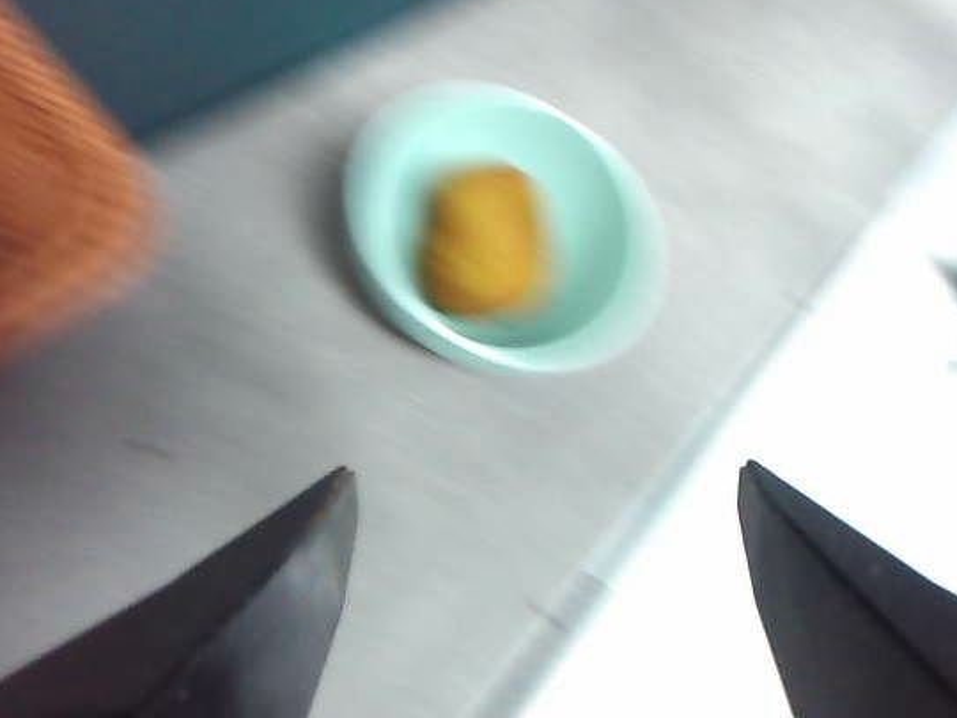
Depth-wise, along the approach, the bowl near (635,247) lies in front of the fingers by 8.7 in.
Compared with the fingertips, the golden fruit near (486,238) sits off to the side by 1.0 in left.
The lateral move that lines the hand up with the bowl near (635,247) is 1.4 in right.
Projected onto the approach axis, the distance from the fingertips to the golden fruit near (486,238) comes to 7.9 in.
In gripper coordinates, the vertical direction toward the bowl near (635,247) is down.
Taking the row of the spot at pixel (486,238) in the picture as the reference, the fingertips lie below it.
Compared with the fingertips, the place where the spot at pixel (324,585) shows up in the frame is lower.
